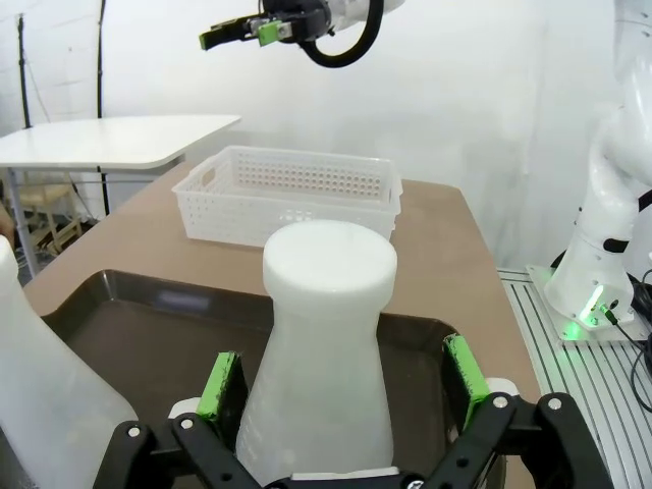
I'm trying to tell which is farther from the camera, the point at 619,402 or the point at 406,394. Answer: point at 619,402
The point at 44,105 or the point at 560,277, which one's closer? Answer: point at 560,277
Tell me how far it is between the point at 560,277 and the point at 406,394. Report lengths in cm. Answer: 48.2
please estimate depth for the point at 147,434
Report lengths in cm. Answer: 8.6
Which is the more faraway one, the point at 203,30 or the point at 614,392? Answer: point at 203,30
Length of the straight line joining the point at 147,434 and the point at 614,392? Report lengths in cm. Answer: 64.3
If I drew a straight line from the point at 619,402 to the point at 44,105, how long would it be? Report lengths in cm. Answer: 293.4
